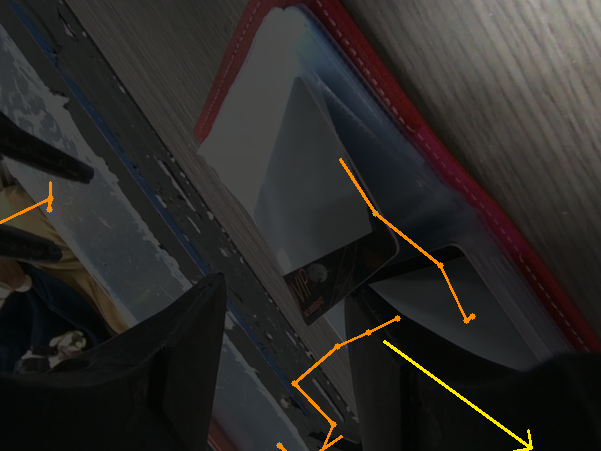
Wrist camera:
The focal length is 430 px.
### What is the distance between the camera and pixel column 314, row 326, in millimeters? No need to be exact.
231 mm

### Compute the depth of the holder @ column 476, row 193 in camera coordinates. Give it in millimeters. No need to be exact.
112 mm

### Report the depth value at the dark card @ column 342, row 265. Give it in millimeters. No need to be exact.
135 mm

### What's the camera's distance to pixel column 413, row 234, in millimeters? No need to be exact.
125 mm

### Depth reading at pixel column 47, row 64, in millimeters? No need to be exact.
277 mm

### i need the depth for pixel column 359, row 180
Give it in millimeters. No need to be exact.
119 mm

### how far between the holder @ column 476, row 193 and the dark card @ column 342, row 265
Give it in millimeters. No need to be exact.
45 mm

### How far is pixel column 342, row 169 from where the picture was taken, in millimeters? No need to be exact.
122 mm

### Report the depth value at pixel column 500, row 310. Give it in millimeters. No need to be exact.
119 mm

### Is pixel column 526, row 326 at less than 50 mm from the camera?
no

